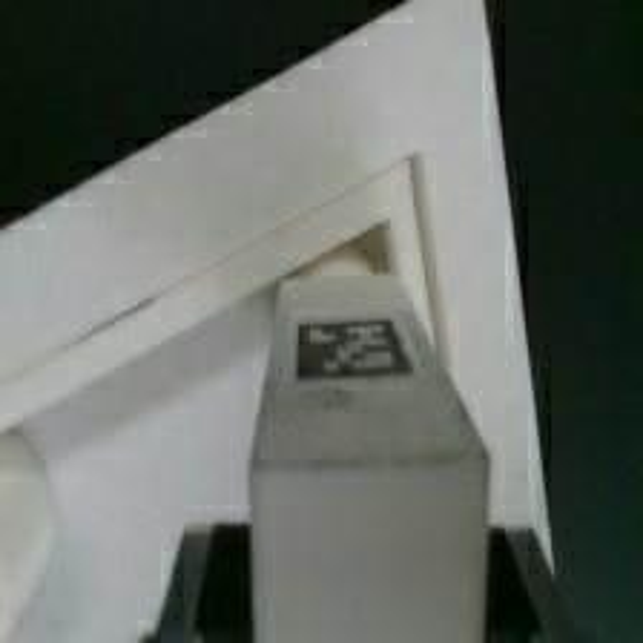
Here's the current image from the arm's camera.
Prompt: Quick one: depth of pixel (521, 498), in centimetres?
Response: Around 12.5 centimetres.

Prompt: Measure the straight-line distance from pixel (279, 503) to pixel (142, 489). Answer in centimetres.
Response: 11.1 centimetres

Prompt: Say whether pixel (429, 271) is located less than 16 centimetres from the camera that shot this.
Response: Yes

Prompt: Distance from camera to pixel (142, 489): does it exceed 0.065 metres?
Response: Yes

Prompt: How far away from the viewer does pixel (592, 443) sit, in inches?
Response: It's roughly 6.2 inches from the lens.

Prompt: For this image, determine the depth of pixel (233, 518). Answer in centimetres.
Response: 15.3 centimetres or so.

